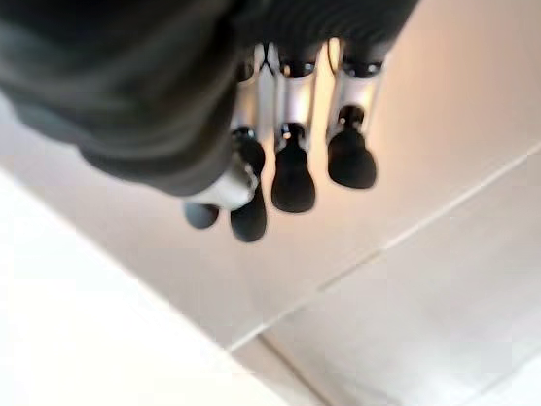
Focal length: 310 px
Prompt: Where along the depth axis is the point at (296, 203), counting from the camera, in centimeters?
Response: Roughly 9.5 cm.

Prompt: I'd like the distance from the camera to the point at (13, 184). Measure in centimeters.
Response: Roughly 14.6 cm.

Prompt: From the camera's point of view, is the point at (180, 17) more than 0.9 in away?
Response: Yes.

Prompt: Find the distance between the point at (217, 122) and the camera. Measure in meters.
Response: Roughly 0.069 m.

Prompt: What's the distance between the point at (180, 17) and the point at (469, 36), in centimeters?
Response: Roughly 17.1 cm.

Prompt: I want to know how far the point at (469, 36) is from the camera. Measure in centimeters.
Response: Roughly 16.7 cm.

